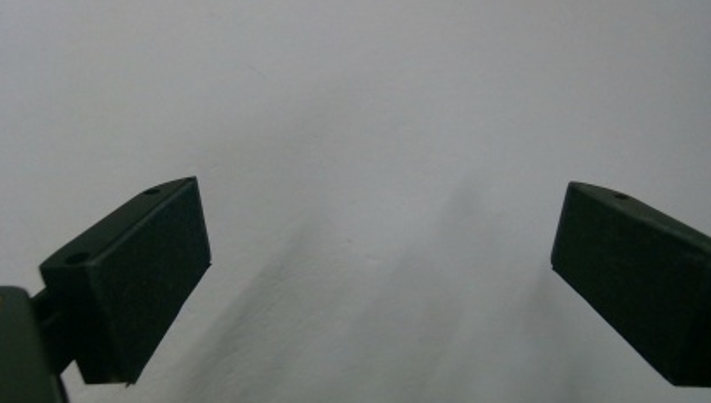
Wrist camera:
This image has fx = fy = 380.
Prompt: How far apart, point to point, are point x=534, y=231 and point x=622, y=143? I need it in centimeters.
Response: Around 5.9 centimeters

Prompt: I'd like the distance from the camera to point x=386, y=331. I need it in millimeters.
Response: Around 119 millimeters

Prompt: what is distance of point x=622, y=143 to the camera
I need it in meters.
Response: Around 0.152 meters

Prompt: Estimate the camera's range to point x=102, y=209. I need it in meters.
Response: Around 0.137 meters

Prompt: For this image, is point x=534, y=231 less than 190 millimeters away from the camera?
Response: Yes

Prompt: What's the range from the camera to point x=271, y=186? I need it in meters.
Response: Around 0.141 meters

